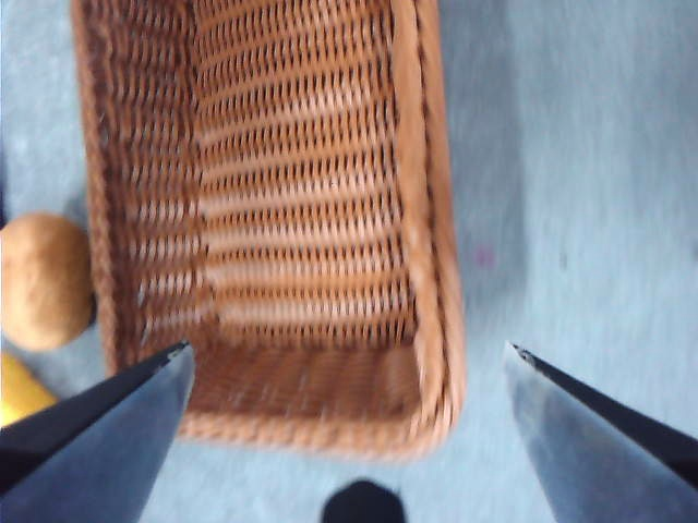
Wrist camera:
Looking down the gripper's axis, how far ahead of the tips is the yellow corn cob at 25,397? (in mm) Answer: 180 mm
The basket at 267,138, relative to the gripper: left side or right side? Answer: left
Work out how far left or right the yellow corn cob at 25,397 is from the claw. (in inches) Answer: left: 9.4 in
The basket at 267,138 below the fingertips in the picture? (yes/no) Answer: no
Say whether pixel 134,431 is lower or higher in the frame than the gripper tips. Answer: lower
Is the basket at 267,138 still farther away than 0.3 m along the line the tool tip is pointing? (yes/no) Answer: no
